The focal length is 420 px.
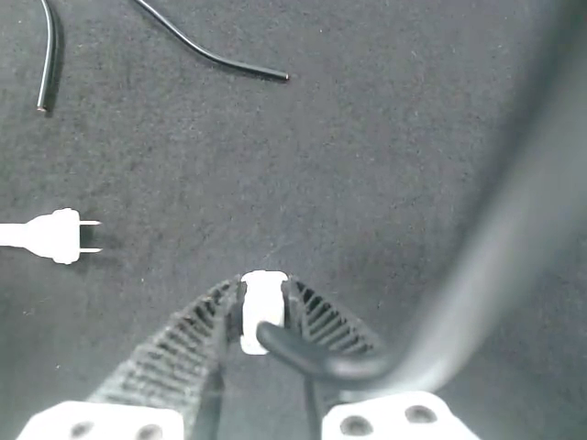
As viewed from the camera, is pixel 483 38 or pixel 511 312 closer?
pixel 511 312

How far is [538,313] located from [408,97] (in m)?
0.119

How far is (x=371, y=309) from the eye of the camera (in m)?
0.191

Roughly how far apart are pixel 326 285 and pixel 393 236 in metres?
0.040

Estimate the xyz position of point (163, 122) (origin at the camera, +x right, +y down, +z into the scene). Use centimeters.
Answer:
(-6.2, -4.5, 20.6)

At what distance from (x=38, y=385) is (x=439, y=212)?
198 millimetres

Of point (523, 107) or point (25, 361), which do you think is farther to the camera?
point (523, 107)

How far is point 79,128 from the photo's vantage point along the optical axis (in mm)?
204

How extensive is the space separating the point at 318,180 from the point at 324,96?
4.4 centimetres

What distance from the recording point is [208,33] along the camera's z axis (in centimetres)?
21.6

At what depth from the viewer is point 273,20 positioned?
0.219 metres

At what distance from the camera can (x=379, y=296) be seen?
0.631 feet

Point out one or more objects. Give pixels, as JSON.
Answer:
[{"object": "small white corded plug", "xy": [260, 318]}]

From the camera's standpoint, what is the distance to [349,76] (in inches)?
8.41

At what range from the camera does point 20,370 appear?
0.182 meters

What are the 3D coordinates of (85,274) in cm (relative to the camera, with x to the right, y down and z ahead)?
(-9.3, 2.8, 19.1)

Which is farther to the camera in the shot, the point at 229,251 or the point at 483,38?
the point at 483,38

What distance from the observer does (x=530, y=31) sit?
0.220 m
